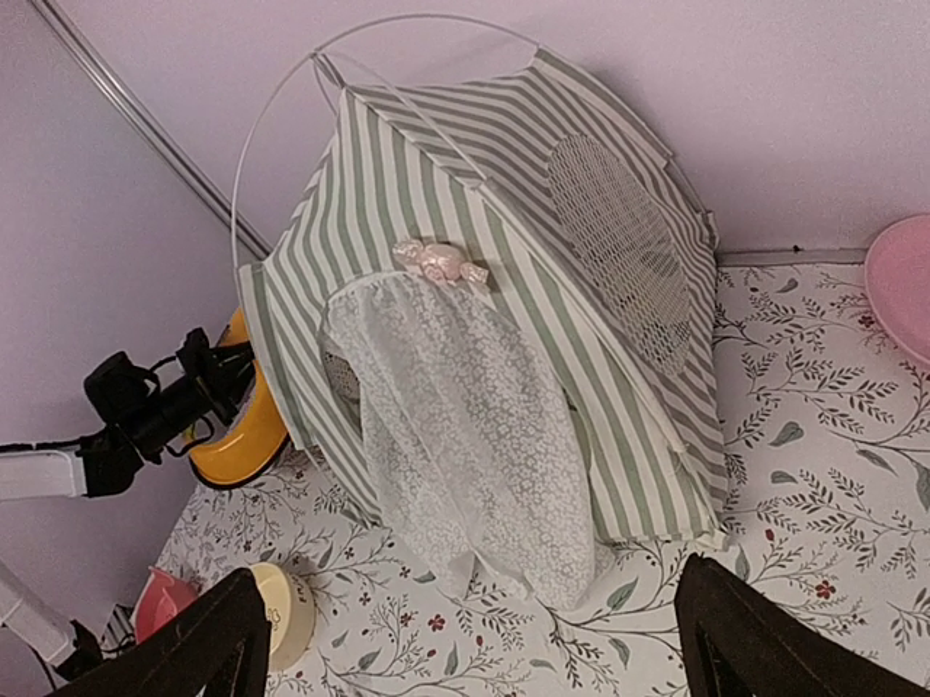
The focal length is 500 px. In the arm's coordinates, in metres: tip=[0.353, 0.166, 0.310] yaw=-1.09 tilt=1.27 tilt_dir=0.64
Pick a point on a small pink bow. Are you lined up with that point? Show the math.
Small pink bow: pixel (441, 262)
Spot straight below the gripper: (675, 678)
Offset right in the picture ≈ -0.031 m
Offset up in the picture ≈ 0.179 m
Picture right, in the arm's axes = (cos(yaw), sin(yaw)) = (cos(-1.09), sin(-1.09)) = (0.462, -0.887)
Picture up, in the arm's axes = (-sin(yaw), cos(yaw)) = (0.887, 0.462)
Move = offset right * picture right + offset up * picture up = -0.031 * (0.462, -0.887) + 0.179 * (0.887, 0.462) = (0.144, 0.110) m
New position = tip + move = (0.353, 0.166) + (0.144, 0.110) = (0.497, 0.276) m
Length of the move = sqrt(0.144^2 + 0.110^2) = 0.181 m
Lined up (within 0.02 m)? 0.181 >= 0.02, so no
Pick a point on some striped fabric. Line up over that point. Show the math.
Striped fabric: pixel (393, 182)
Spot straight below the gripper: (675, 678)
Offset right in the picture ≈ -0.046 m
Offset up in the picture ≈ 0.232 m
Picture right, in the arm's axes = (cos(yaw), sin(yaw)) = (cos(-1.09), sin(-1.09)) = (0.462, -0.887)
Picture up, in the arm's axes = (-sin(yaw), cos(yaw)) = (0.887, 0.462)
Move = offset right * picture right + offset up * picture up = -0.046 * (0.462, -0.887) + 0.232 * (0.887, 0.462) = (0.185, 0.148) m
New position = tip + move = (0.353, 0.166) + (0.185, 0.148) = (0.538, 0.314) m
Length of the move = sqrt(0.185^2 + 0.148^2) = 0.237 m
Lined up before the move (within 0.02 m)? 0.237 >= 0.02, so no
